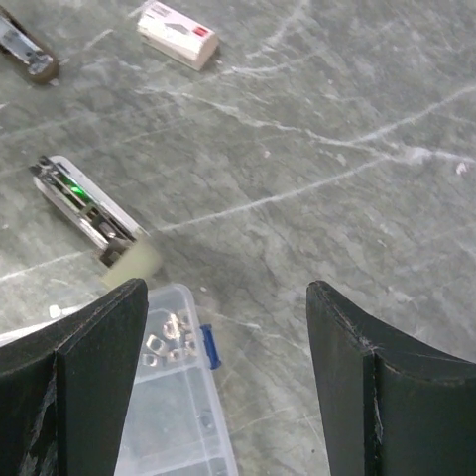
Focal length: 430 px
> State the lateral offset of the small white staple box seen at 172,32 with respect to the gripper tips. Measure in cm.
4.7 left
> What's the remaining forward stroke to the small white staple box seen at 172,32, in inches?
9.3
